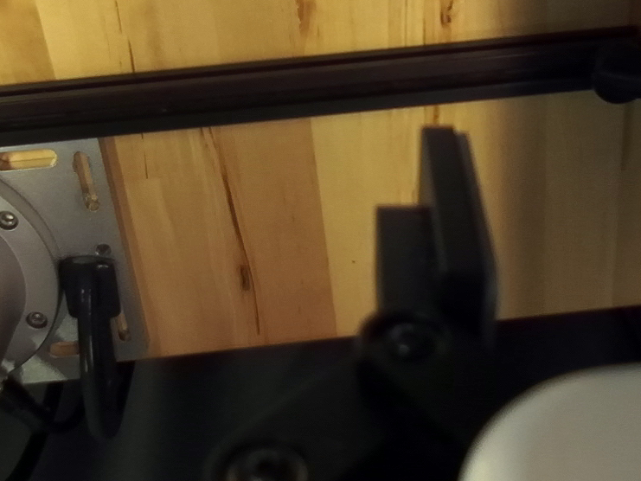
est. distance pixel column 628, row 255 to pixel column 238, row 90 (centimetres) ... 21.0
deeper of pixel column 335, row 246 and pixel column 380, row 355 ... pixel column 335, row 246
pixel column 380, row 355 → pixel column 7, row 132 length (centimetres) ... 32.7
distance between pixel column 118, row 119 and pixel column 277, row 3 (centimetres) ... 8.3
